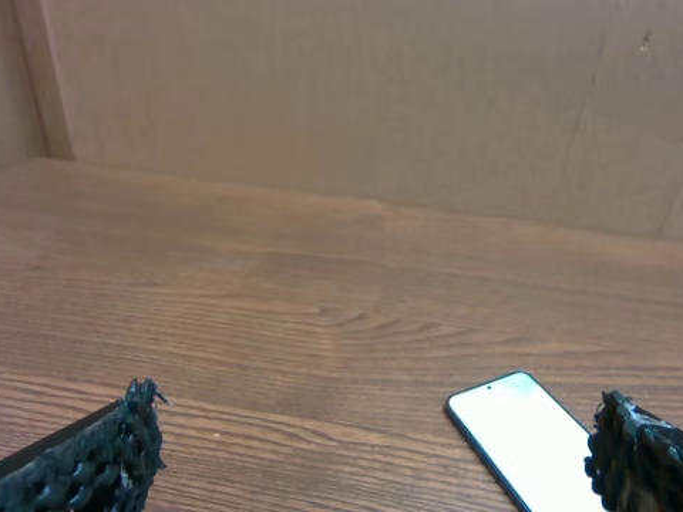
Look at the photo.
depth at the spot at 616,317: 0.41 m.
distance camera to the spot at 103,39: 0.60 m.
range to the spot at 578,252: 0.52 m.
distance from camera to the spot at 367,398: 0.32 m.
the spot at 253,379 camera depth: 0.34 m.
camera range to the spot at 561,187: 0.57 m.
estimated depth of the spot at 3,167: 0.66 m.
